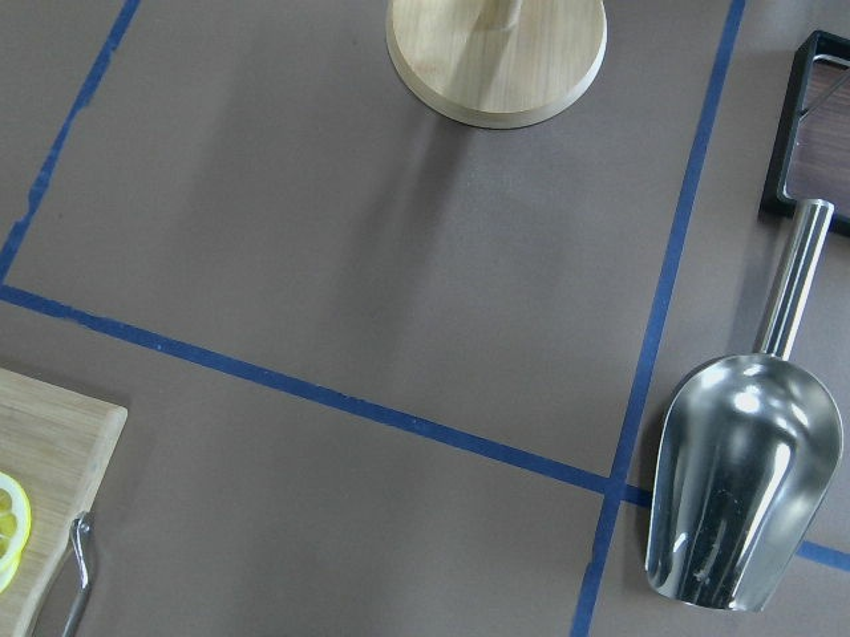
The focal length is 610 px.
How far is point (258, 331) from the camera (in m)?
0.375
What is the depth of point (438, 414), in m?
0.368
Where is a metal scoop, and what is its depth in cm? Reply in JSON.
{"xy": [737, 490], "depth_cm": 33.2}
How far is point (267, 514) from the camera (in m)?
0.354
